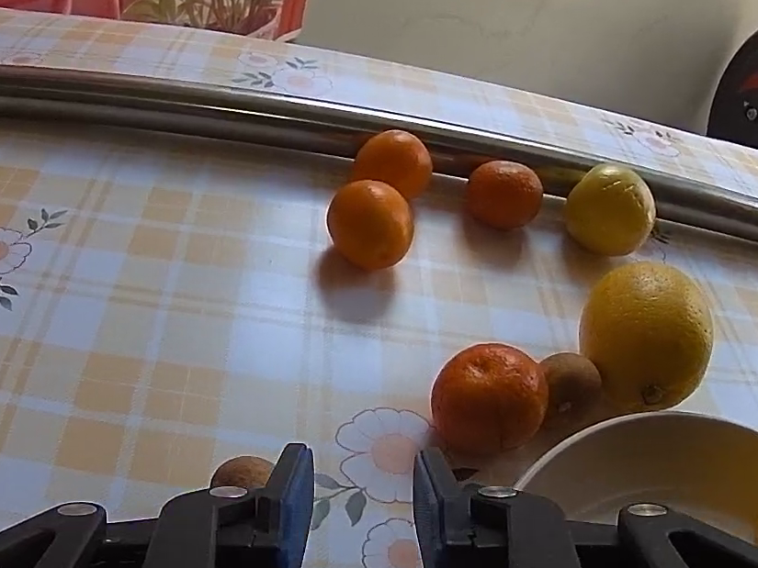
the orange fruit located at (369, 219) aperture needed = 0.035m.
camera-to-orange fruit located at (369, 219) distance = 0.274m.
the large lemon located at (645, 318) range from camera = 0.235m.
